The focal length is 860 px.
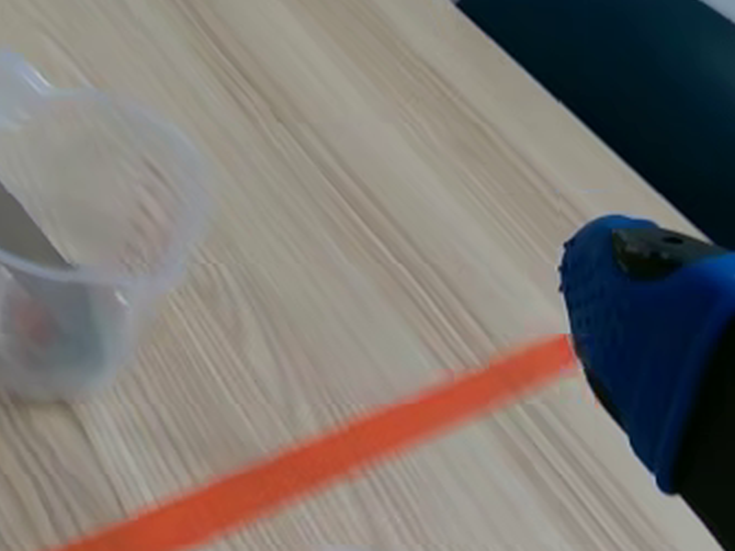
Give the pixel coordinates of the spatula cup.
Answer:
(71,253)

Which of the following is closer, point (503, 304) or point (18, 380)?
point (18, 380)

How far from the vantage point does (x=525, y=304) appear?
44.9cm

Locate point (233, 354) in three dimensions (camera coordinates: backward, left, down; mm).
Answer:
(-365, 57, 33)

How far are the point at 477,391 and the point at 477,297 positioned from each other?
6.1 centimetres

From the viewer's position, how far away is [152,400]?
0.337 m

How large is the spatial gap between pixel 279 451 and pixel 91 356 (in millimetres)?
84

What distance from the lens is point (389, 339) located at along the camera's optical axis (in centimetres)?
40.2

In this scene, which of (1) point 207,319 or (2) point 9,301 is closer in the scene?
(2) point 9,301

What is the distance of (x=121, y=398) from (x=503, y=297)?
20.4 centimetres

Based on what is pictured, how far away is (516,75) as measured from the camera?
1.998 ft

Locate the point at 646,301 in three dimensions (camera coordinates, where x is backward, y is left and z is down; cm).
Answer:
(-10.0, -3.1, 0.3)

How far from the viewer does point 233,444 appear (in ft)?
1.102

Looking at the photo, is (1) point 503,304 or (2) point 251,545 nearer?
(2) point 251,545

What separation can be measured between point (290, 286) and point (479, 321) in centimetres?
9.5

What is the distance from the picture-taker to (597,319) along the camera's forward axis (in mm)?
111

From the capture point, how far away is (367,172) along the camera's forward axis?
18.90 inches

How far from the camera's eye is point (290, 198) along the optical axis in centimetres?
44.5
